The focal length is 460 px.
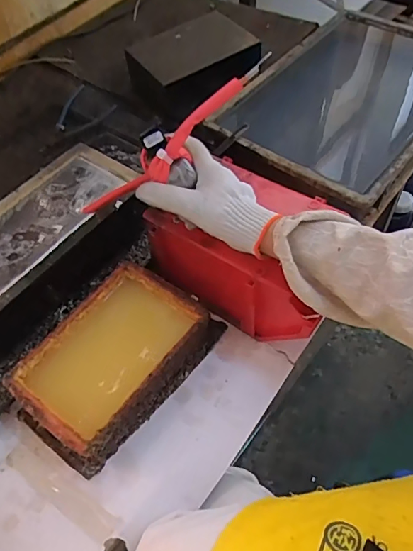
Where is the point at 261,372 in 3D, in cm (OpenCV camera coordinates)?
(6.4, 11.5, 53.8)

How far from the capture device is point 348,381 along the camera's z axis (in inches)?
52.33

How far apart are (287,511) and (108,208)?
1.318 feet

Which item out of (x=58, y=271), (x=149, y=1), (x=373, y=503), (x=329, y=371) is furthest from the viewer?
(x=329, y=371)

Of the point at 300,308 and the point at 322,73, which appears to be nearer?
the point at 300,308

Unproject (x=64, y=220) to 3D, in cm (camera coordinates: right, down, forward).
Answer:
(-18.2, -6.9, 58.5)

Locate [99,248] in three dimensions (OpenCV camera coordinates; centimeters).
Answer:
(-14.1, -3.5, 60.2)

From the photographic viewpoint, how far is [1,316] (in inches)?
20.42

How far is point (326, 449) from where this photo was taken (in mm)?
1263

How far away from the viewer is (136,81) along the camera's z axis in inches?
34.36

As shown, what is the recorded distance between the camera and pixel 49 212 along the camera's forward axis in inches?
23.45

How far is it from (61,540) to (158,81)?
696 mm

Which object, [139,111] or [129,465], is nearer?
[129,465]

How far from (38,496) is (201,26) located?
82.2cm

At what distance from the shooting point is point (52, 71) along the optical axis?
983 millimetres

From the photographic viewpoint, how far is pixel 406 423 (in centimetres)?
126.6

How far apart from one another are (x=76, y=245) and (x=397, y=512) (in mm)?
441

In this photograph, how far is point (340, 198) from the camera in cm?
61.5

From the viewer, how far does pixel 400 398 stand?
1.29 m

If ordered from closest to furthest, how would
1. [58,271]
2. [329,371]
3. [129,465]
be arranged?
[129,465] < [58,271] < [329,371]

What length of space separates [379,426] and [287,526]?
1009 mm

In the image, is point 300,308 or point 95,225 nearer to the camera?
point 300,308

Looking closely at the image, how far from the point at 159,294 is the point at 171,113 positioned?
457 mm
